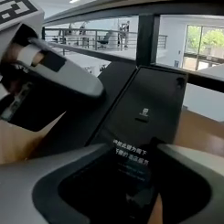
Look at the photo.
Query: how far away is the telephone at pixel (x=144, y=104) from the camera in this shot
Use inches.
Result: 5.1
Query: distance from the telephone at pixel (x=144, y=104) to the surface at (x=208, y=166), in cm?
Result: 7.9
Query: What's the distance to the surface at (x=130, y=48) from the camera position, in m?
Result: 5.098
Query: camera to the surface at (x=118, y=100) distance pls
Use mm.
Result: 137
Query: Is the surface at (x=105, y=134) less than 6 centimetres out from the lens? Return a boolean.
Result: False
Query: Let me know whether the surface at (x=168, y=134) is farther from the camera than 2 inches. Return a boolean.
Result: True
